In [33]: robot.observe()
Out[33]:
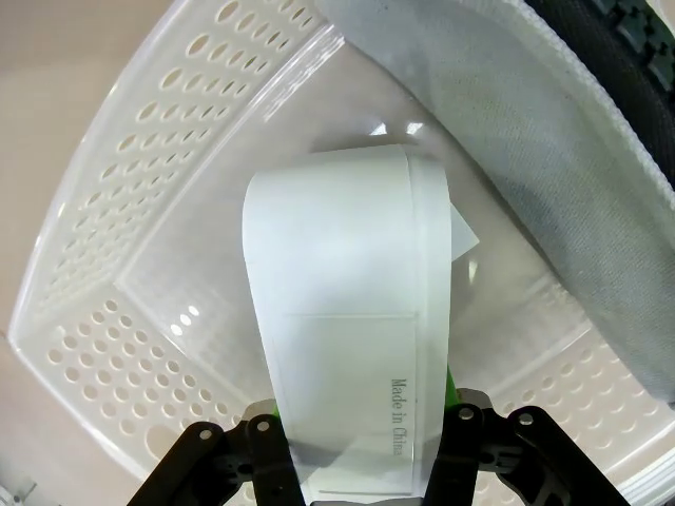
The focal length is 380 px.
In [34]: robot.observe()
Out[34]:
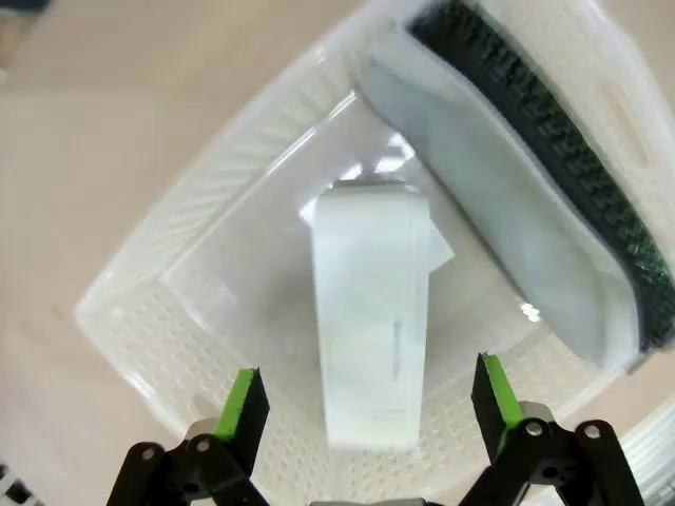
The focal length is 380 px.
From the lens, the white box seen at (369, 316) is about 16 centimetres away.
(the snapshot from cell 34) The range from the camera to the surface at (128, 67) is 20 centimetres.
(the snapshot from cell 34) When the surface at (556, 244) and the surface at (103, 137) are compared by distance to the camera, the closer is the surface at (556, 244).
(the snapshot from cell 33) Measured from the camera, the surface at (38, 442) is 30 centimetres away.
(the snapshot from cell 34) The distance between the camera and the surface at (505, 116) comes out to 11 centimetres.
